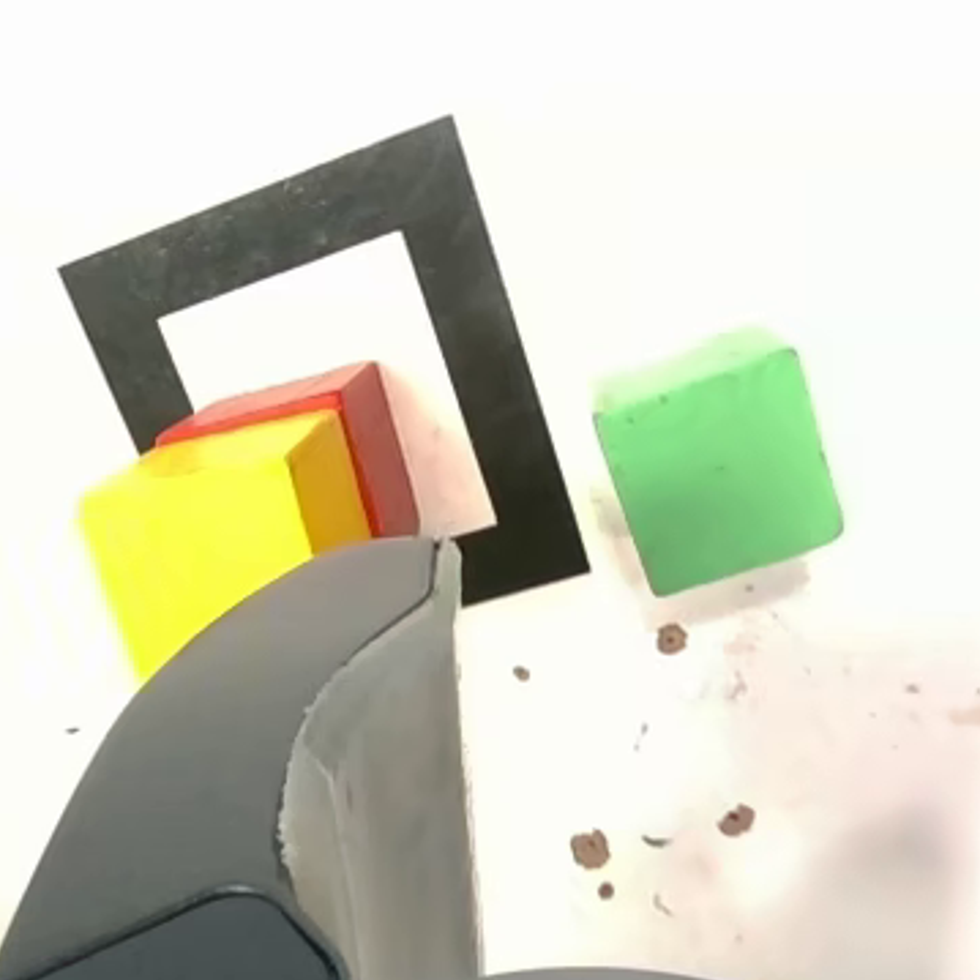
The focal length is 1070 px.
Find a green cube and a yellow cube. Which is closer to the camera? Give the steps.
Green cube: pixel (708, 432), depth ≈ 20.3 cm
Yellow cube: pixel (192, 528), depth ≈ 18.1 cm
Comparison: 18.1 < 20.3
Closer: yellow cube
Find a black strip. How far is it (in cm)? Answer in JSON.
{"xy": [410, 184], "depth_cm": 22.9}
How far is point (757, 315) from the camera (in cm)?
23.1
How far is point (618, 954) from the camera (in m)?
0.304
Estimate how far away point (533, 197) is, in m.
0.227
